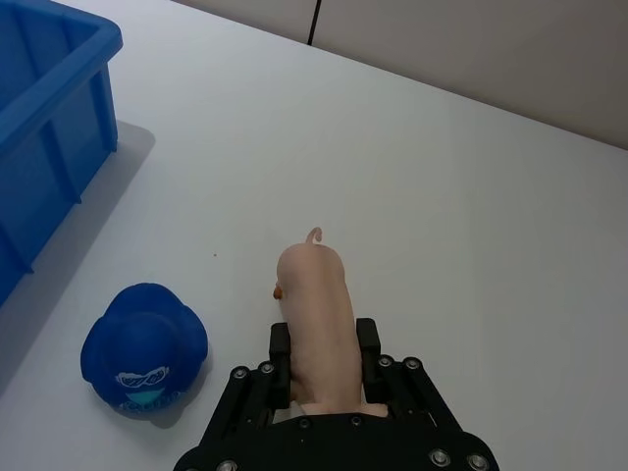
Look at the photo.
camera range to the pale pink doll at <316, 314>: 158mm.
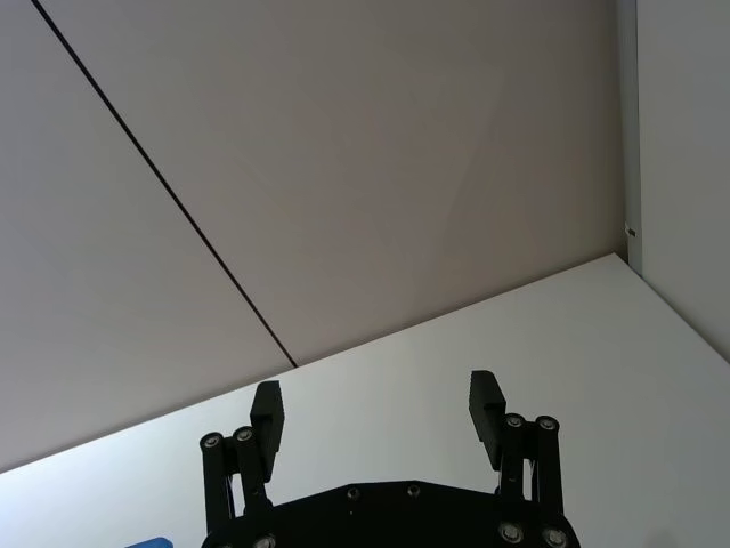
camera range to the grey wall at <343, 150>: 436mm.
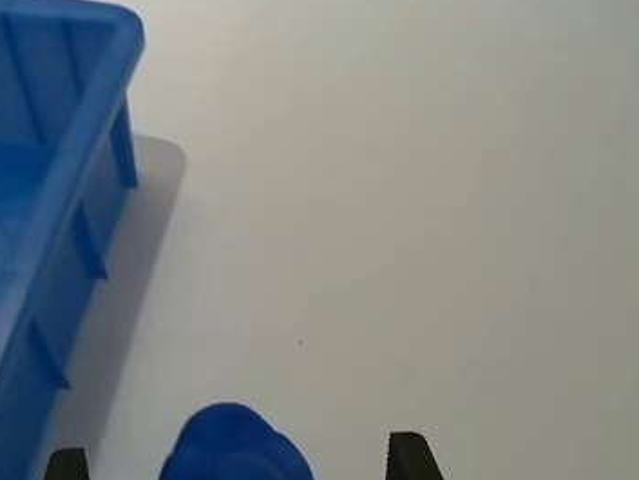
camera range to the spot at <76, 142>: 216mm.
